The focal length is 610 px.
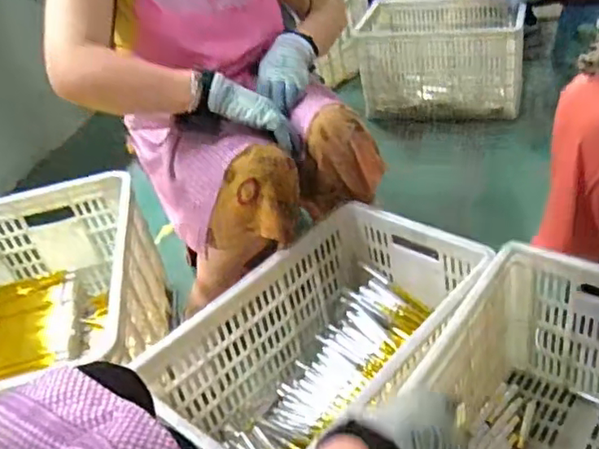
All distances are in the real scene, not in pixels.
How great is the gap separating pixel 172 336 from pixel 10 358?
54.5cm

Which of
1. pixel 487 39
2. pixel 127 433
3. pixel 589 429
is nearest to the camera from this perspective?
pixel 127 433

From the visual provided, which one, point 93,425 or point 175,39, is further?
point 175,39

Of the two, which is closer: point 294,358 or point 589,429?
point 589,429

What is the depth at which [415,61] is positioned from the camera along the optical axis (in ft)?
4.951

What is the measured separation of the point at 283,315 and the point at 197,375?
0.538 feet

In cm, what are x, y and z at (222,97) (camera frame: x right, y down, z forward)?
(-10.6, -18.1, 90.1)

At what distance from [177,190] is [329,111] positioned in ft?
0.918

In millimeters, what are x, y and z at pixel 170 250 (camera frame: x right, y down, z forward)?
(-285, 60, 1419)

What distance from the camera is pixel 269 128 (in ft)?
2.959

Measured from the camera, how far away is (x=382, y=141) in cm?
168.2

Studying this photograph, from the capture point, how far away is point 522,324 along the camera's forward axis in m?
0.878

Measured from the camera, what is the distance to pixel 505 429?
846mm

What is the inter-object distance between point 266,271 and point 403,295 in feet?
0.803

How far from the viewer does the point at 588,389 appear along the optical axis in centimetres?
85.9

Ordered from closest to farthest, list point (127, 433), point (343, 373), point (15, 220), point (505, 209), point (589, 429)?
point (127, 433) < point (589, 429) < point (343, 373) < point (15, 220) < point (505, 209)

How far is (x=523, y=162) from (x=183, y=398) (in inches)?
42.32

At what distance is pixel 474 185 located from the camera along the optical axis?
1.618 metres

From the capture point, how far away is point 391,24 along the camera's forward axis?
1.697 metres

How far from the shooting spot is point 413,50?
1496 mm

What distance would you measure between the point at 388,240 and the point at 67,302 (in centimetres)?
63.5

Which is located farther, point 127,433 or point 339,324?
point 339,324

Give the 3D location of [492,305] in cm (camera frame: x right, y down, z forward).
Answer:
(27.1, 11.4, 81.9)
